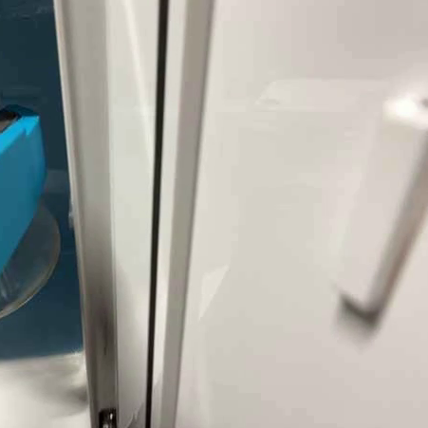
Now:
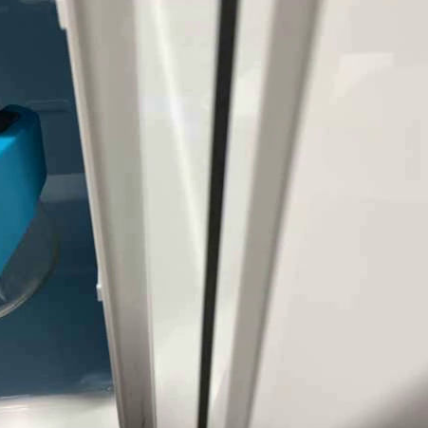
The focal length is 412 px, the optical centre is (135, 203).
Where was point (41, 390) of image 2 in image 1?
[11, 356]
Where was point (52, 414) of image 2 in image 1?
[22, 375]
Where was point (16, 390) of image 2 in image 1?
out of view
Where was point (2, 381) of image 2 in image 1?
out of view
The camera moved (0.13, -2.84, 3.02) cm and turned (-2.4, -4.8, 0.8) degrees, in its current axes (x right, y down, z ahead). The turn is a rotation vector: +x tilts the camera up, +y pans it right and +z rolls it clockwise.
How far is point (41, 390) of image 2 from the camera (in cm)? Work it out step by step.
Match in image 1: (11, 356)
Lens distortion: small
With the camera's turn undone = (11, 356) rotated by (2.4, 4.8, -0.8) degrees = (51, 335)
Disparity in y = 335 − 390 = -55 px
Pixels from centre = 335 − 203 = 132 px
Depth = (focal length × move down − pixels from centre × move ahead) / disparity = (412 × (-2.84) − 132 × 3.02) / (-55) = (-1170.08 − 398.64) / (-55) = -1568.72 / (-55) = 28.5 cm
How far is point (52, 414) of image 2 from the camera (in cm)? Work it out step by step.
Match in image 1: (22, 375)
Lens distortion: small
With the camera's turn undone = (22, 375) rotated by (2.4, 4.8, -0.8) degrees = (62, 353)
Disparity in y = 353 − 414 = -61 px
Pixels from centre = 353 − 203 = 150 px
Depth = (focal length × move down − pixels from centre × move ahead) / disparity = (412 × (-2.84) − 150 × 3.02) / (-61) = (-1170.08 − 453) / (-61) = -1623.08 / (-61) = 26.6 cm
